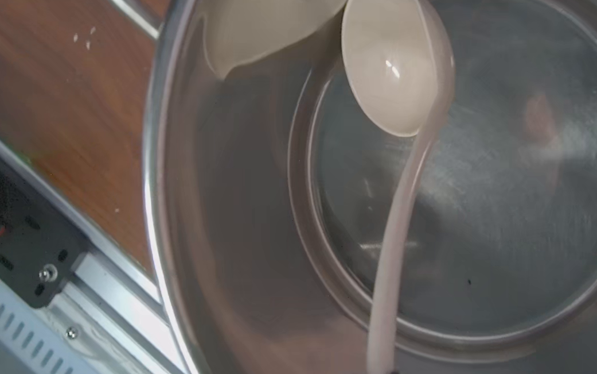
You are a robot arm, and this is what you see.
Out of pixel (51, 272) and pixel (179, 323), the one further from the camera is pixel (51, 272).
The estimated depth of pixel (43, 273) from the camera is 0.363 meters.
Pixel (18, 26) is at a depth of 0.372 meters.
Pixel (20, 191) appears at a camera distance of 0.371 meters.
